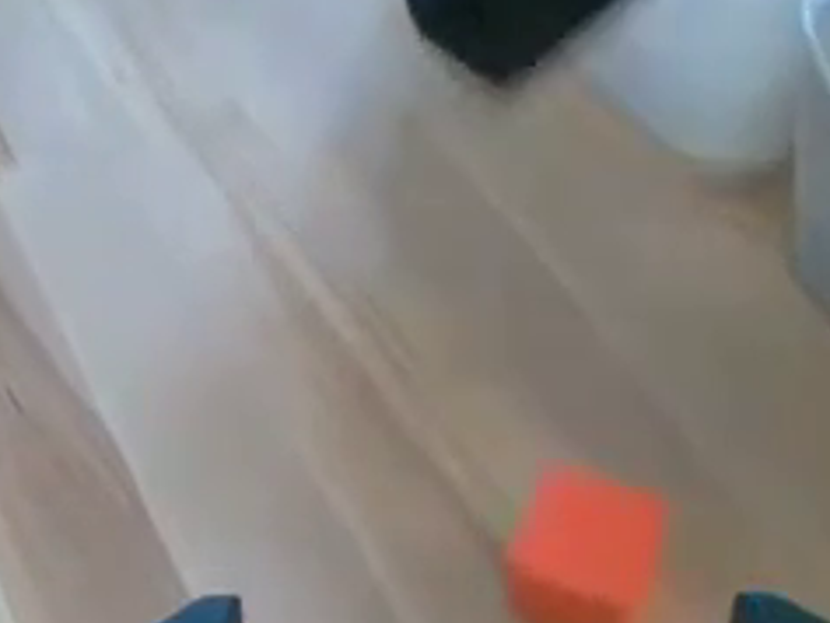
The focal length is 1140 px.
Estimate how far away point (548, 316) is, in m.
0.329
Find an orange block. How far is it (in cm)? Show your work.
Pixel: (590, 537)
Endpoints: (516, 535), (654, 586)
Span in pixels = √((654 − 516)² + (586 − 535)²) = 147 px
True span ≈ 3.3 cm
Distance from the camera = focal length × true span ÷ span in pixels = 1140 × 3.3 ÷ 147 = 25.6 cm
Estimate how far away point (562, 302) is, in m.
0.330
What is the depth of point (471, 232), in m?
0.350
